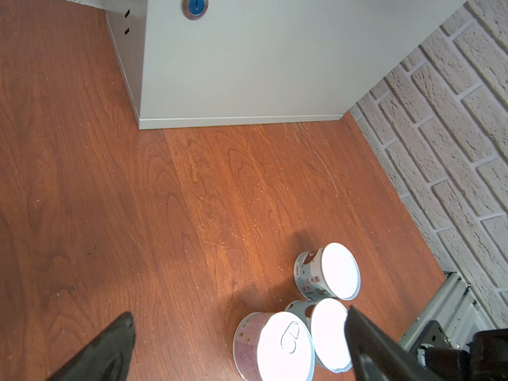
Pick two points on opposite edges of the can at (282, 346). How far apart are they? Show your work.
Real span ≈ 9.4 cm
Edges: (233, 346), (313, 346)
Span in pixels = 313 - 233 = 80 px
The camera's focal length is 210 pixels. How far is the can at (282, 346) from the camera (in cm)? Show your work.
Depth = focal length · real span / span in pixels = 210 · 9.4 / 80 = 24.7 cm
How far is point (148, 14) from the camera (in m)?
0.201
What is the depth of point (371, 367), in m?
0.079
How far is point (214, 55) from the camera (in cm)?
26.8
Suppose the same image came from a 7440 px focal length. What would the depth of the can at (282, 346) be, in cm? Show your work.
Depth = focal length · real span / span in pixels = 7440 · 9.4 / 80 = 874.2 cm
